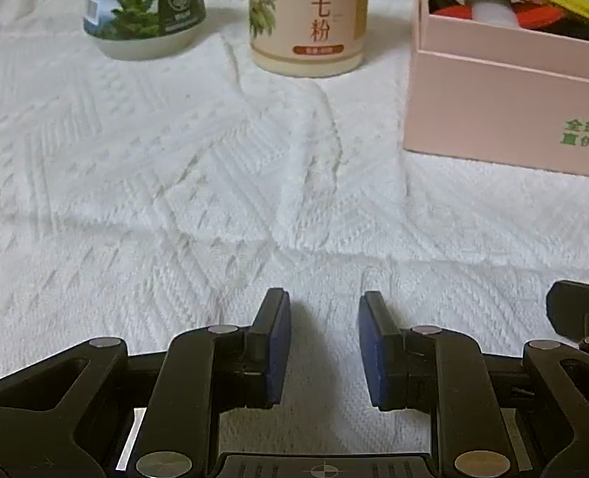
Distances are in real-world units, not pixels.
The direct distance between point [206, 254] and point [397, 107] works out to 0.145 meters.
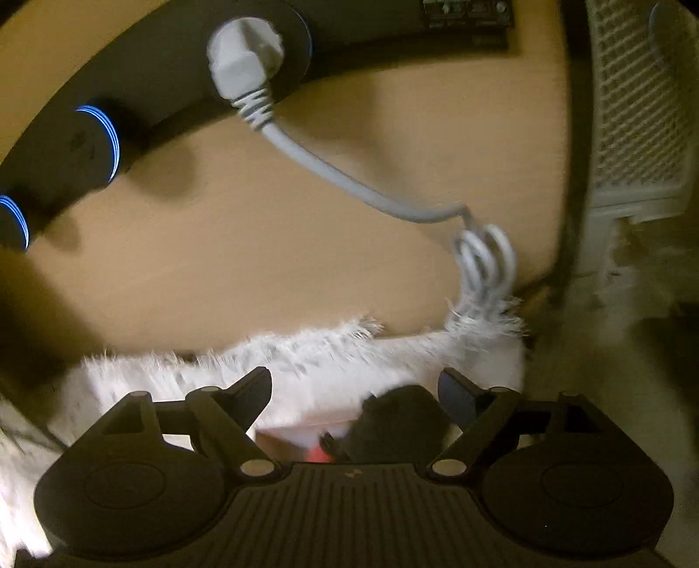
The direct distance between point [202, 139] and point [191, 191] works out to 0.041 meters.
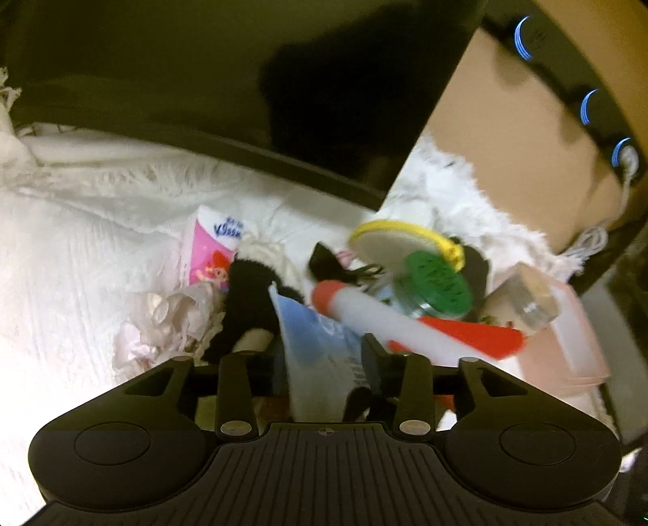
The direct distance between point [548, 172] and point [209, 191] works out to 0.480 meters.
